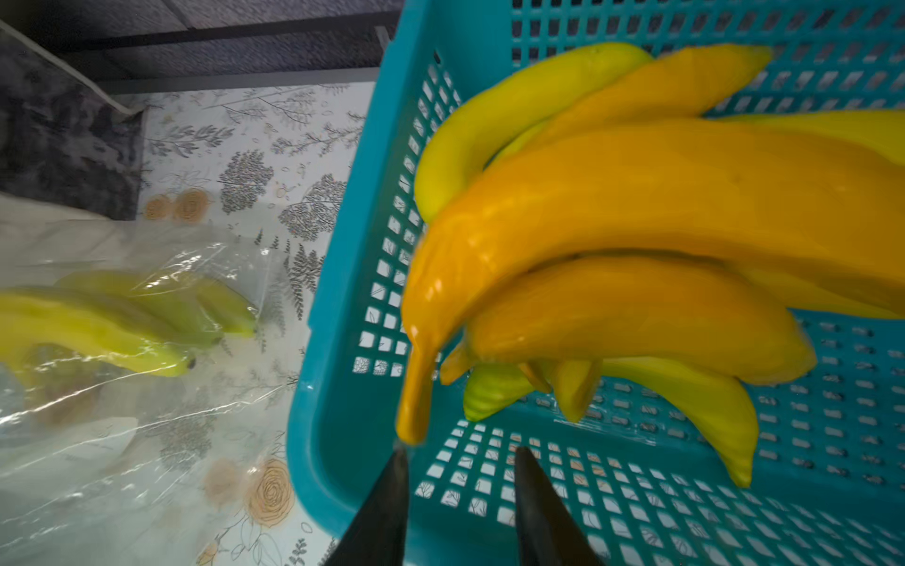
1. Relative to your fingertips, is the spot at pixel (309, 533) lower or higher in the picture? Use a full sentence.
In the picture, the spot at pixel (309, 533) appears lower than the fingertips.
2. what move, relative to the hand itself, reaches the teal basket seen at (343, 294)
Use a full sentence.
In the tool frame, the teal basket seen at (343, 294) is offset from the fingertips by 47 mm to the left, 27 mm up and 52 mm forward.
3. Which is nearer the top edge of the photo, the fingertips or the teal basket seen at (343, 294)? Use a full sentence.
The teal basket seen at (343, 294) is nearer the top of the photo than the fingertips.
